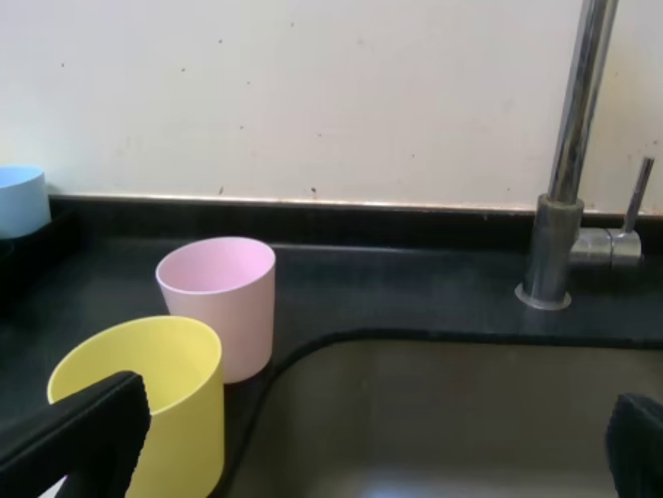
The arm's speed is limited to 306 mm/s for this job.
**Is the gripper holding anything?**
The gripper's jaws are wide open and it doesn't appear to be holding anything.

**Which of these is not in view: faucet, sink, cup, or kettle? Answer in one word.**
Kettle

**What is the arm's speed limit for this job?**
The arm's speed limit is 306 mm/s.

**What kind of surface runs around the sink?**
It is a smooth, dark countertop, close to black.

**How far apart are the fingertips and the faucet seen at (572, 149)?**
About 32.6 cm.

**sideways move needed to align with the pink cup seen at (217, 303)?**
Left by 10.1 cm.

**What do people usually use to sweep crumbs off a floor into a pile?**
A broom

